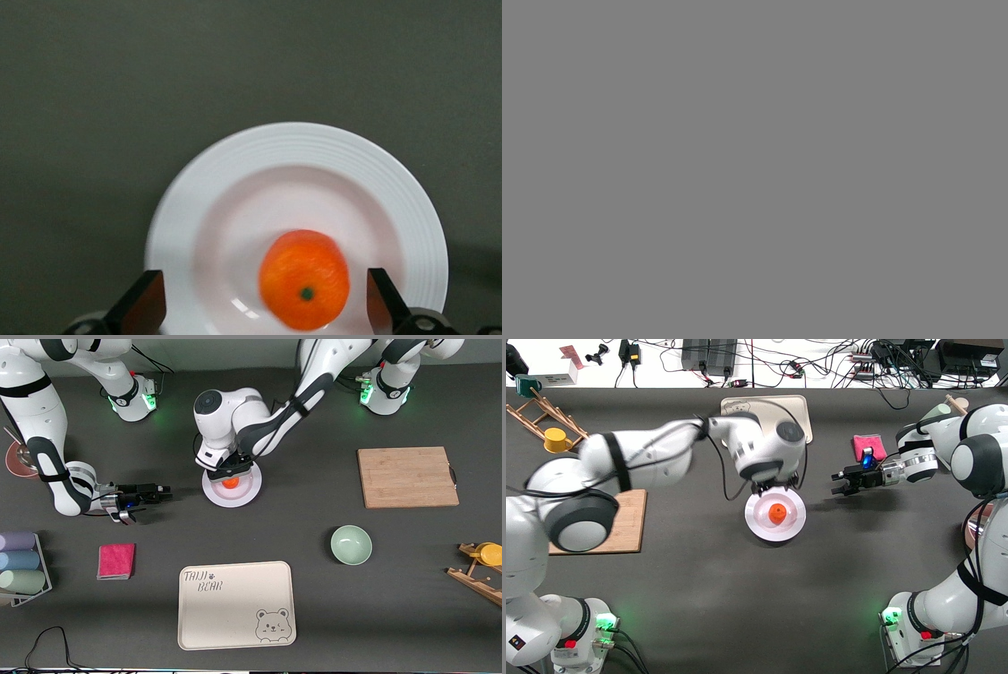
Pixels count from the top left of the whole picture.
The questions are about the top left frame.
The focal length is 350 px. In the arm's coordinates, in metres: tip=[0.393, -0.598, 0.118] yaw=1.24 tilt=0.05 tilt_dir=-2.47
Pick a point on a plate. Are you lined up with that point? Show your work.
Plate: pixel (295, 135)
Spot straight below the gripper: (282, 228)
Offset right in the picture ≈ 0.012 m
Offset up in the picture ≈ 0.075 m
Picture right, in the arm's axes = (cos(yaw), sin(yaw)) = (cos(1.24), sin(1.24)) = (0.325, 0.946)
Picture up, in the arm's axes = (-sin(yaw), cos(yaw)) = (-0.946, 0.325)
Move = offset right × picture right + offset up × picture up = 0.012 × (0.325, 0.946) + 0.075 × (-0.946, 0.325) = (-0.067, 0.036) m
Goal = tip + move = (0.393, -0.598) + (-0.067, 0.036) = (0.326, -0.562) m
Distance to move = √((-0.067)² + 0.036²) = 0.076 m
Lined up (within 0.02 m)? 0.076 ≥ 0.02, so no
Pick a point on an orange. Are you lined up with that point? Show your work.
Orange: pixel (305, 280)
Spot straight below the gripper: (282, 228)
Offset right in the picture ≈ 0.017 m
Offset up in the picture ≈ -0.021 m
Picture right, in the arm's axes = (cos(yaw), sin(yaw)) = (cos(1.24), sin(1.24)) = (0.325, 0.946)
Picture up, in the arm's axes = (-sin(yaw), cos(yaw)) = (-0.946, 0.325)
Move = offset right × picture right + offset up × picture up = 0.017 × (0.325, 0.946) + (-0.021) × (-0.946, 0.325) = (0.025, 0.009) m
Goal = tip + move = (0.393, -0.598) + (0.025, 0.009) = (0.418, -0.589) m
Distance to move = √(0.025² + 0.009²) = 0.027 m
Lined up (within 0.02 m)? 0.027 ≥ 0.02, so no
